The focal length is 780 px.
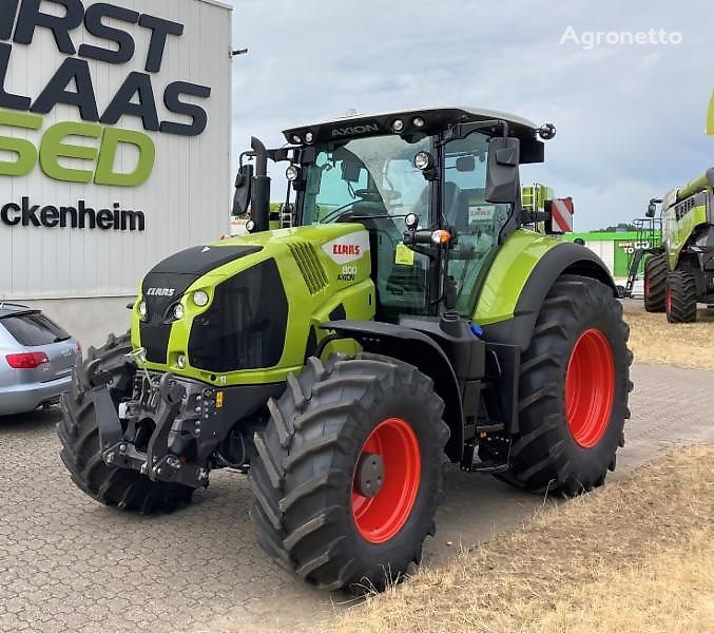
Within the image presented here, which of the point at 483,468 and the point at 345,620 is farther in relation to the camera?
the point at 483,468

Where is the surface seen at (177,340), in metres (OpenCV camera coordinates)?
(-0.95, 0.13, 4.14)

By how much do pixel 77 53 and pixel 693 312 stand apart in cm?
1311

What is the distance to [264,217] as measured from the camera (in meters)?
5.63

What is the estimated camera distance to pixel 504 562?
419 centimetres

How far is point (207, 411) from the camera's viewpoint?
4082mm

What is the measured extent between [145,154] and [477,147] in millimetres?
7976

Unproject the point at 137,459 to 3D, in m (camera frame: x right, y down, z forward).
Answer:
(-1.17, 0.76, 4.18)

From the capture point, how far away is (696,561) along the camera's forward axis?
4.08 m

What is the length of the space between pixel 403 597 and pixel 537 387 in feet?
6.04

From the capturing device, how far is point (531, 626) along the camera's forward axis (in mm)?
3406

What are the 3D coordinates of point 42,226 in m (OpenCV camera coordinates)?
(-4.32, -1.24, 10.75)

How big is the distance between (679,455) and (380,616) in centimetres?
411

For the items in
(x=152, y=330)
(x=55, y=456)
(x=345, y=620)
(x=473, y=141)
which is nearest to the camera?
(x=345, y=620)

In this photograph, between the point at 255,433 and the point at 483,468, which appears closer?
the point at 255,433

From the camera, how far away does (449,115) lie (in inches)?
190

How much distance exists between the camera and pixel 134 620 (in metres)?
3.64

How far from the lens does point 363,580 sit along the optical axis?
3.77m

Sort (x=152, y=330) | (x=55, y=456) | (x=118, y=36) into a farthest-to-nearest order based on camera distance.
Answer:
(x=118, y=36) > (x=55, y=456) > (x=152, y=330)

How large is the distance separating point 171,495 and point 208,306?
5.44 ft

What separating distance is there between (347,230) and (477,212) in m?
0.93

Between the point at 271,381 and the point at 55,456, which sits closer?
the point at 271,381

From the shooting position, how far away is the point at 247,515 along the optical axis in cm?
513
